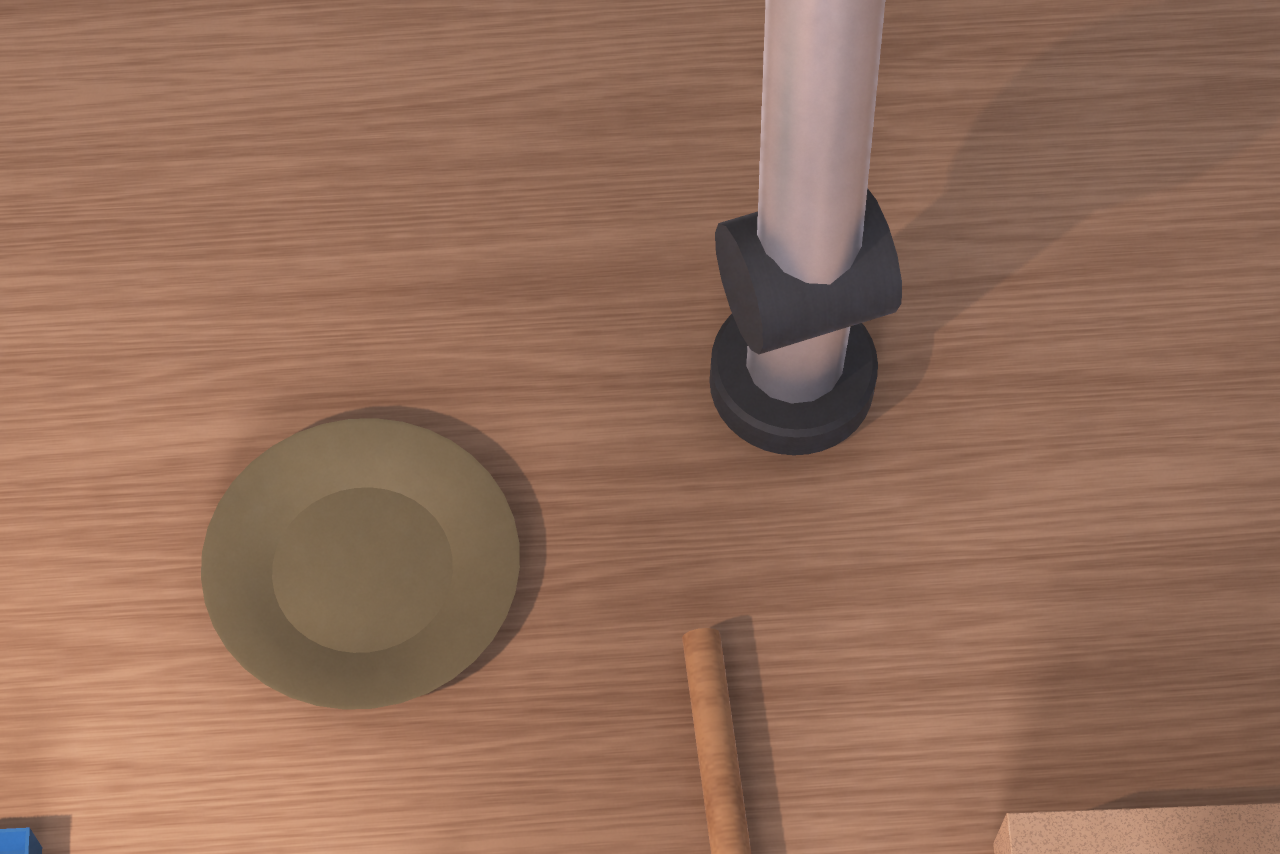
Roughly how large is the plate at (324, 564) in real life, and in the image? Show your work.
Real size ≈ 20.9 cm
Edges: (201, 570), (519, 557)
Size in the image = √((519 − 201)² + (570 − 557)²) = 318 px
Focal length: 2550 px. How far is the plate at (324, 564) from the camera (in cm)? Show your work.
Distance = focal length × real size ÷ size in the image = 2550 × 20.9 ÷ 318 = 167.6 cm
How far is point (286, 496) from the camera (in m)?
1.709
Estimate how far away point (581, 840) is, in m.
1.612
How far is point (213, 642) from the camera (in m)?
1.670
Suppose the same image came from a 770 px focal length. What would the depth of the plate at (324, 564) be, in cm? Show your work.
Distance = focal length × real size ÷ size in the image = 770 × 20.9 ÷ 318 = 50.6 cm
